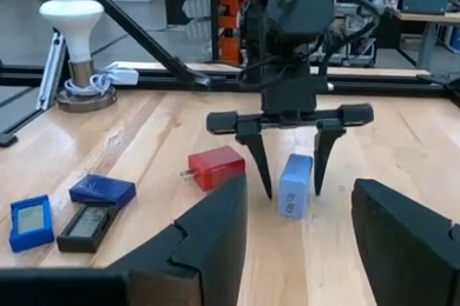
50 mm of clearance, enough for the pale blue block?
yep
